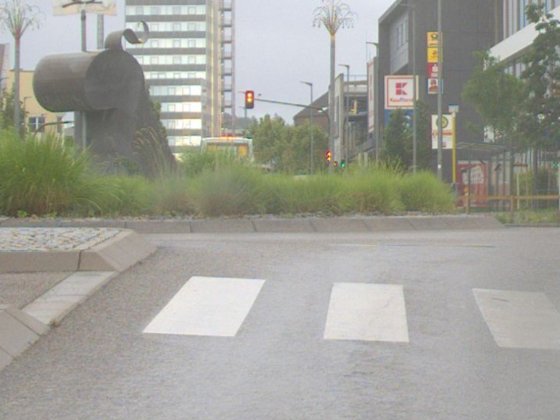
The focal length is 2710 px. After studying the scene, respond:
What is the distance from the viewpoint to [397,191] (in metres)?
34.4

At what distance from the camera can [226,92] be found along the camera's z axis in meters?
9.85

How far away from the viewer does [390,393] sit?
42.5ft

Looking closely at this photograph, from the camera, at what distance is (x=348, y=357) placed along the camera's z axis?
14532 millimetres

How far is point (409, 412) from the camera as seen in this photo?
1272 centimetres
